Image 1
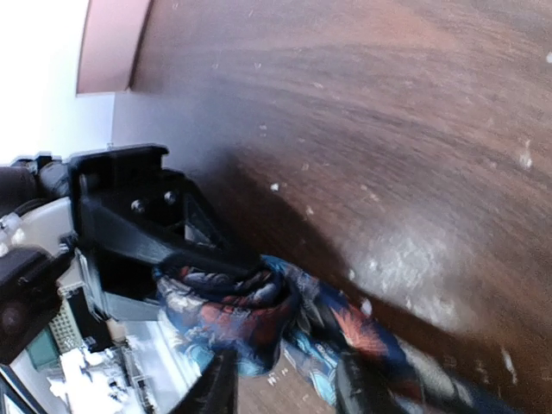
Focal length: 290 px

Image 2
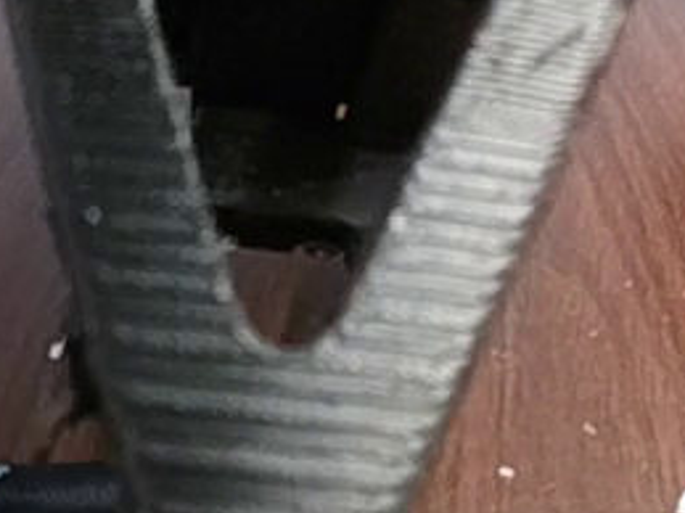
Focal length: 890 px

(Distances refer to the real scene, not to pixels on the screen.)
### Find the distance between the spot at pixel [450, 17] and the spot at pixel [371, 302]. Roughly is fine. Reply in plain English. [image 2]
About 68 mm apart.

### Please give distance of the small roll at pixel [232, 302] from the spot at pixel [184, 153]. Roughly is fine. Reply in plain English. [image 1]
Approximately 138 mm.

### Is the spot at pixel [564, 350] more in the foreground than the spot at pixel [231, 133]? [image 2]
no

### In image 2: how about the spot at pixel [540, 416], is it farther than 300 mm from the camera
no

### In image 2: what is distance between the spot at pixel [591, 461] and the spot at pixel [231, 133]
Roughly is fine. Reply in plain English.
About 81 mm apart.

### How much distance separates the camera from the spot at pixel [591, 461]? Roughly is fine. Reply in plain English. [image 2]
Maybe 147 mm.

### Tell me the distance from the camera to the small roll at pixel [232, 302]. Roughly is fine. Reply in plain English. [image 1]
Roughly 97 mm from the viewpoint.

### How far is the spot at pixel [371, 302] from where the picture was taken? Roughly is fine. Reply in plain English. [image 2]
Close to 55 mm.

